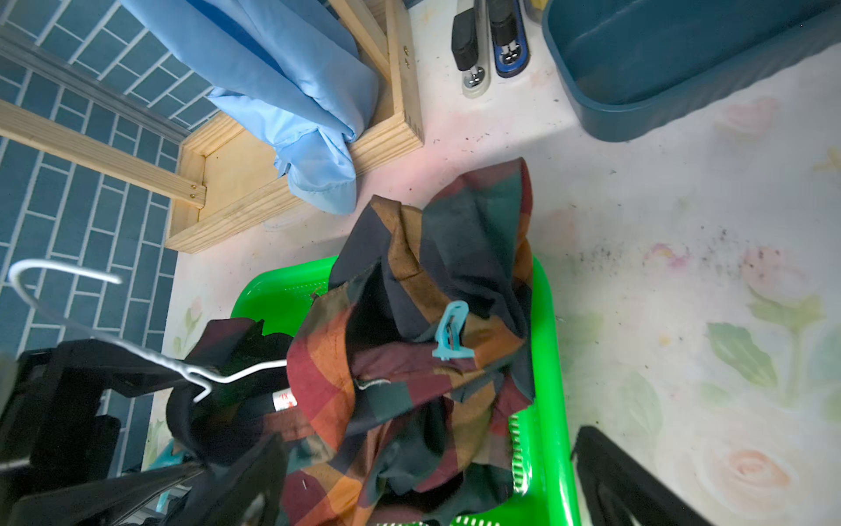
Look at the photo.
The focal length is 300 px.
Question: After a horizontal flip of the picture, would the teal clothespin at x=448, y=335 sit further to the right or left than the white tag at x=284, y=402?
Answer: left

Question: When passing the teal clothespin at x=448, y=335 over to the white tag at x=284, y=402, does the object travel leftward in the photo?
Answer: yes

